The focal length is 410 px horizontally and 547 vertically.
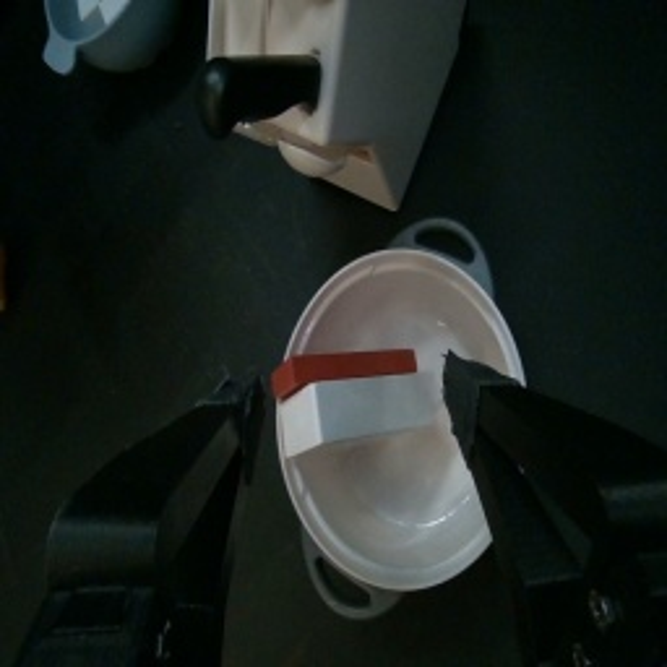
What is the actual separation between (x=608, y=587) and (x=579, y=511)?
1.0 centimetres

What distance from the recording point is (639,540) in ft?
0.23

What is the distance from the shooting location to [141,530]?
71 millimetres

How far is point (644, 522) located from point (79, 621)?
9.7 centimetres

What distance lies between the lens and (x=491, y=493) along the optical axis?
115 millimetres

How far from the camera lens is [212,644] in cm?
9.9

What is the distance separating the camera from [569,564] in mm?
103

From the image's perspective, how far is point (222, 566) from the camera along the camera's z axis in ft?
0.35

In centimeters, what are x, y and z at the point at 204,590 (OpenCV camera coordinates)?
(-3.2, 4.8, 10.2)

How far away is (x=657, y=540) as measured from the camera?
0.07 metres

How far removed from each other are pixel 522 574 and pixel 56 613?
0.330 ft

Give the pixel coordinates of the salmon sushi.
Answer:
[358, 397]

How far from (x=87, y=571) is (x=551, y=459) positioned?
0.298 ft

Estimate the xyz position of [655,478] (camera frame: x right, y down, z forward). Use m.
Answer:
(0.058, 0.019, 0.073)

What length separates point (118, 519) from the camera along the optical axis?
0.235 ft
